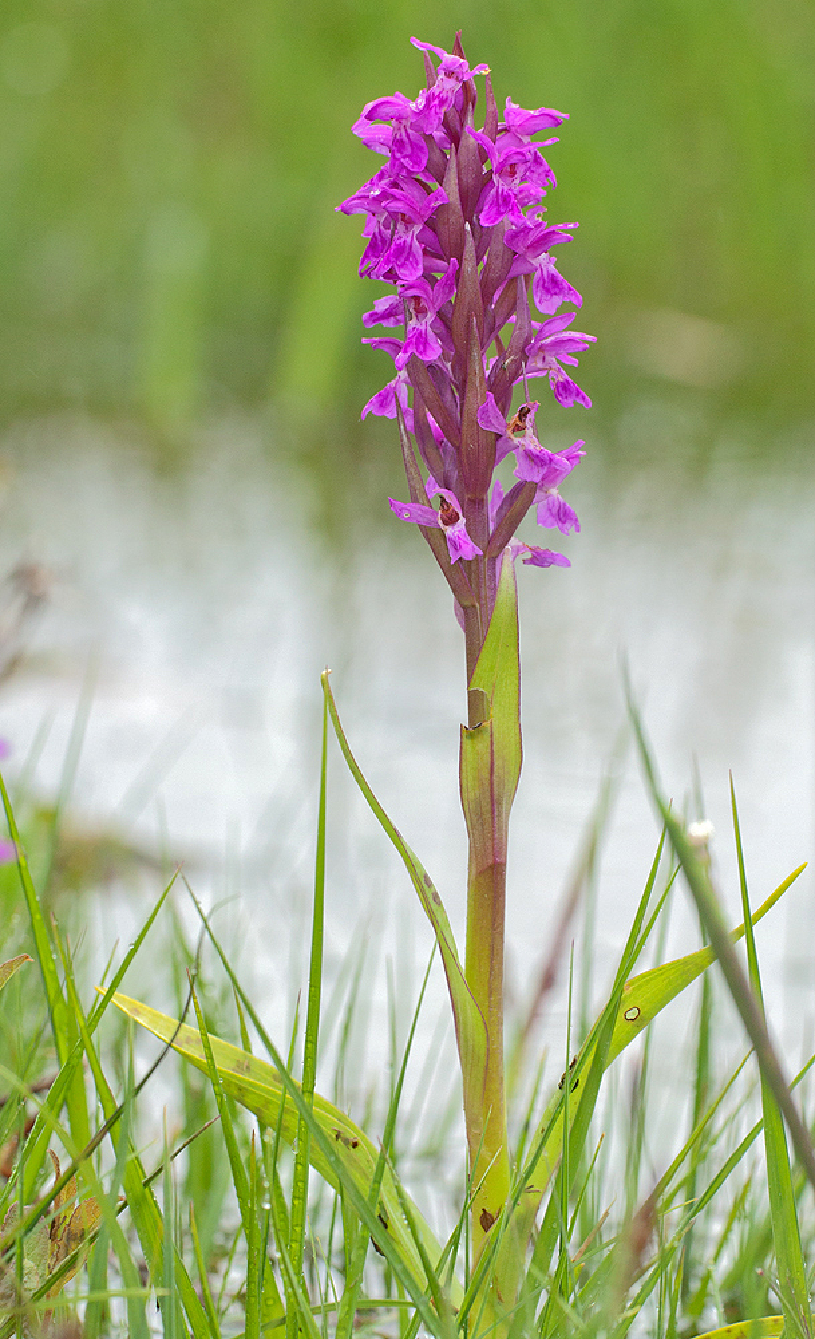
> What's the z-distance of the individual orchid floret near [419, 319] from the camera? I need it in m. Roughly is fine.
Roughly 0.36 m.
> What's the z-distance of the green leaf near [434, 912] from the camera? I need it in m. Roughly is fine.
Roughly 0.36 m.
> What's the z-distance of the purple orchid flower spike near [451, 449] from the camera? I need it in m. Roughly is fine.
Roughly 0.38 m.
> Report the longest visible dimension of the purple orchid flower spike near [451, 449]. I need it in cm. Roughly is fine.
Roughly 24 cm.
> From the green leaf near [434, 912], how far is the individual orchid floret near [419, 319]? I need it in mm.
Roughly 109 mm.
